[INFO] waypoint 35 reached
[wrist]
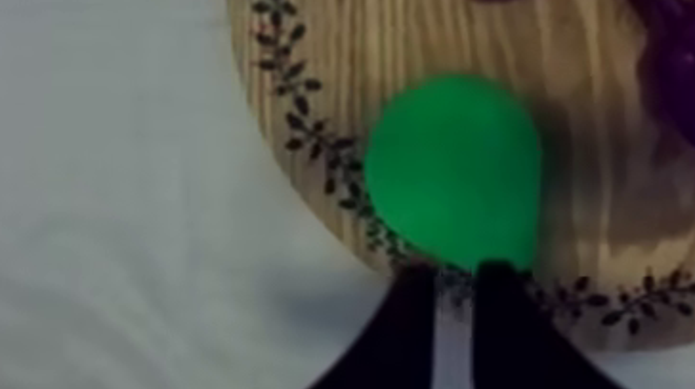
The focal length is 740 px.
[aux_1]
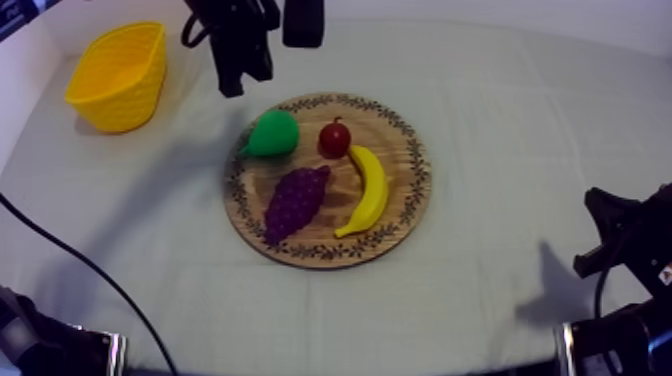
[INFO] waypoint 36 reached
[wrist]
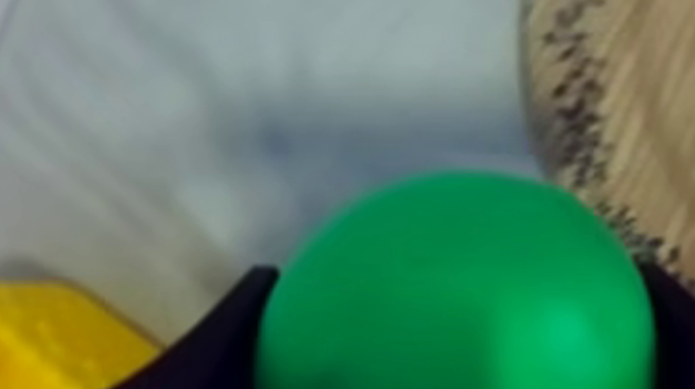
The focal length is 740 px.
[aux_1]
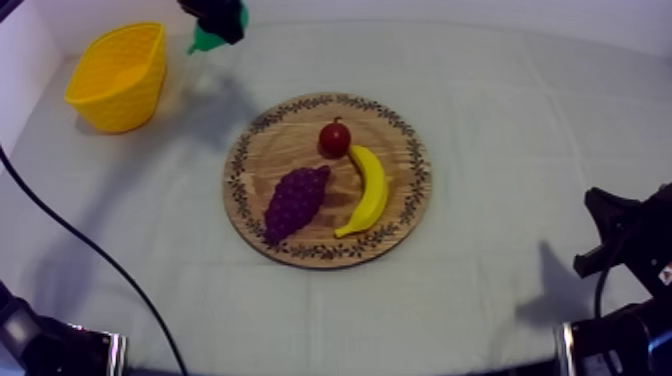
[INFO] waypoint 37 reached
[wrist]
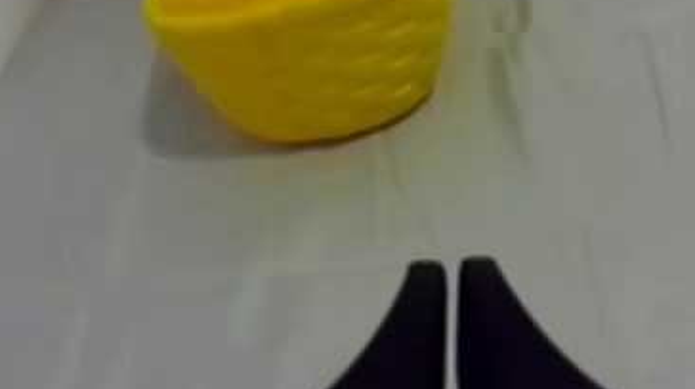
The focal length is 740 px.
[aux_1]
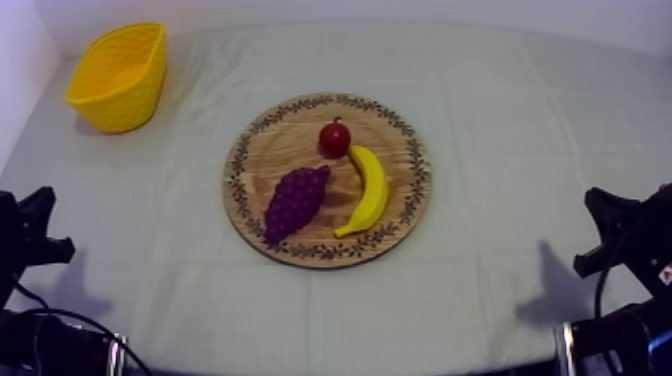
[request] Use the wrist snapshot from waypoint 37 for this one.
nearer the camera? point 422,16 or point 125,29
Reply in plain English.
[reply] Point 422,16 is in front.
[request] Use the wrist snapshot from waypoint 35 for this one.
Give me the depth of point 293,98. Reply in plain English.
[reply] Close to 0.321 m.
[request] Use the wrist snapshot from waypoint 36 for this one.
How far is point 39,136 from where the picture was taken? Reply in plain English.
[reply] It's roughly 0.429 m from the lens.
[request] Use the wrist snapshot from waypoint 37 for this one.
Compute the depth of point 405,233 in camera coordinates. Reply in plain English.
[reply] 0.410 m.
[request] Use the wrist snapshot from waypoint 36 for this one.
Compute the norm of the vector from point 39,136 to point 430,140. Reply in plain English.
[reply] Straight line: 0.244 m.
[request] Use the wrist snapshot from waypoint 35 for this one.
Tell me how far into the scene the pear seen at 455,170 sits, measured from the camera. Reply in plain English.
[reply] Depth: 0.262 m.
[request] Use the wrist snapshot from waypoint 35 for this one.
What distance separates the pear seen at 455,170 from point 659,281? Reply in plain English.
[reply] It comes to 0.113 m.
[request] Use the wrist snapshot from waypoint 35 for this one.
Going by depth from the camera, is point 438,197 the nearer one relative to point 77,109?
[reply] yep
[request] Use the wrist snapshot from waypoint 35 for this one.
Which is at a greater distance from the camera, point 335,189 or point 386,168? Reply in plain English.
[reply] Point 335,189 is further away.
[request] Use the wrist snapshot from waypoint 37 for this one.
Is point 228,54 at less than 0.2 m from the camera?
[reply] nope
